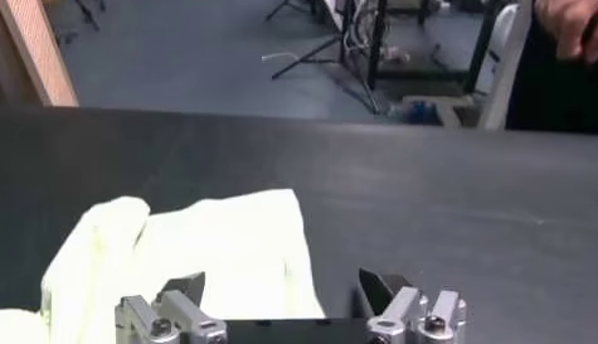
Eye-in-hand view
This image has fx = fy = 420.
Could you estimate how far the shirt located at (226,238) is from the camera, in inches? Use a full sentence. In this image, the depth of the shirt located at (226,238) is roughly 10.1 in.
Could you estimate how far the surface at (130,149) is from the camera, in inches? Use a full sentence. In this image, the depth of the surface at (130,149) is roughly 12.7 in.
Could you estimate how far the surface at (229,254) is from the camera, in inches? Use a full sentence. In this image, the depth of the surface at (229,254) is roughly 9.9 in.
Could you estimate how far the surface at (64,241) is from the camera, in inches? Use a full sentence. In this image, the depth of the surface at (64,241) is roughly 9.7 in.
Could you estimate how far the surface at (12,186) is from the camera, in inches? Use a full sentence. In this image, the depth of the surface at (12,186) is roughly 11.2 in.
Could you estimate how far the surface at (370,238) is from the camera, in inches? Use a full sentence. In this image, the depth of the surface at (370,238) is roughly 10.1 in.
